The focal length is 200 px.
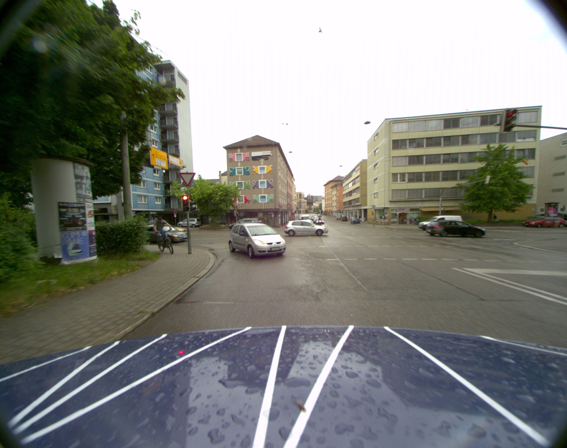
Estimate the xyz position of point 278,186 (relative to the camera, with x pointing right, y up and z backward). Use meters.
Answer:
(-1.13, 7.59, -38.58)

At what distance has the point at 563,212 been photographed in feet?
113

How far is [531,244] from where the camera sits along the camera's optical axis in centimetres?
1238

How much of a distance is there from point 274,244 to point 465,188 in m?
40.7

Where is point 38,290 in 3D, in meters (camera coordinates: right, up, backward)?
(-5.19, -1.35, -4.20)

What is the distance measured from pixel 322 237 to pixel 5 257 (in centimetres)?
1609

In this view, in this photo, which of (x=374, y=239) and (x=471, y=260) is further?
(x=374, y=239)

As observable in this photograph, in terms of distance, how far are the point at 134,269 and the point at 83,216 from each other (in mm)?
2177

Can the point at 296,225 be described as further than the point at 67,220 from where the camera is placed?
Yes

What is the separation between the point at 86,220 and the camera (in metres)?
6.21

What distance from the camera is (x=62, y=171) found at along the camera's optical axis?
5.65 metres

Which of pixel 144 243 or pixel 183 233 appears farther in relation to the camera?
pixel 183 233

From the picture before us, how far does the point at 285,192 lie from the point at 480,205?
3440cm

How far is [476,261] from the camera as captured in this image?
7.56 metres

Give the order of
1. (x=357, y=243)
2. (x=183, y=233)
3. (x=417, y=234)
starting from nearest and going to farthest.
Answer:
(x=357, y=243)
(x=183, y=233)
(x=417, y=234)

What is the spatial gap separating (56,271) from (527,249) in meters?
20.1

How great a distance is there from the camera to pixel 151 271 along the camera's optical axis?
22.5 feet

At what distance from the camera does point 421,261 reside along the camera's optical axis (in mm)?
7614

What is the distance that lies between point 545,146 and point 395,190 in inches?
1138

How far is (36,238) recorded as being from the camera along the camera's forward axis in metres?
5.51

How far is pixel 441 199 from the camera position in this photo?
1413 inches

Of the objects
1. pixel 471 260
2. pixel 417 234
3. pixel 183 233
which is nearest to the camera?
pixel 471 260

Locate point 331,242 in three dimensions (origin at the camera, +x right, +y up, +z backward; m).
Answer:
(3.27, -1.16, -13.81)
